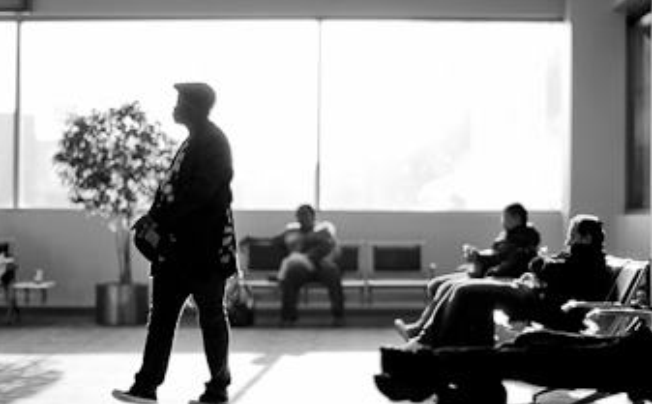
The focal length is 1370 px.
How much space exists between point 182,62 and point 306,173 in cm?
180

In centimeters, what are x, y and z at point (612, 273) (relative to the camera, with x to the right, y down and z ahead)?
(156, 39, 750)

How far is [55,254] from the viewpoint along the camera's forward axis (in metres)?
14.4

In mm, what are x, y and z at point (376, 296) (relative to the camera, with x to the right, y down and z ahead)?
(527, 995, 14365)

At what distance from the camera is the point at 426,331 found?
7.61m

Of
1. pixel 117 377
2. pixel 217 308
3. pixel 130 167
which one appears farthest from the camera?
pixel 130 167

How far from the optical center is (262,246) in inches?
546

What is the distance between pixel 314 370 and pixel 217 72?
20.5 ft

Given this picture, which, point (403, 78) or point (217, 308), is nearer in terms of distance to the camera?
point (217, 308)

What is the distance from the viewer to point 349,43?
1465 cm

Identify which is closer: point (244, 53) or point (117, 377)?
point (117, 377)

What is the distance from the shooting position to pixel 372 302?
14.3 metres

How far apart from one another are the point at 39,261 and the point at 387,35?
14.5 feet

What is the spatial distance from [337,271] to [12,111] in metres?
4.07

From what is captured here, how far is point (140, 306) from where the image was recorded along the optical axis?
13269mm

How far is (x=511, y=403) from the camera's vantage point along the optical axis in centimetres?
768

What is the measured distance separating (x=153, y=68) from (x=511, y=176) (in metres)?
4.02

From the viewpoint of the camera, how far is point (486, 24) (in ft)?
47.9

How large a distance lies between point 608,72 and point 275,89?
11.4 ft

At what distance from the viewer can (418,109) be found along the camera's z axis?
15.0 meters

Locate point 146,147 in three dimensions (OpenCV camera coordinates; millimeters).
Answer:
(-1720, -518, 13053)

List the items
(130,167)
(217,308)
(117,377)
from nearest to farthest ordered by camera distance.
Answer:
1. (217,308)
2. (117,377)
3. (130,167)
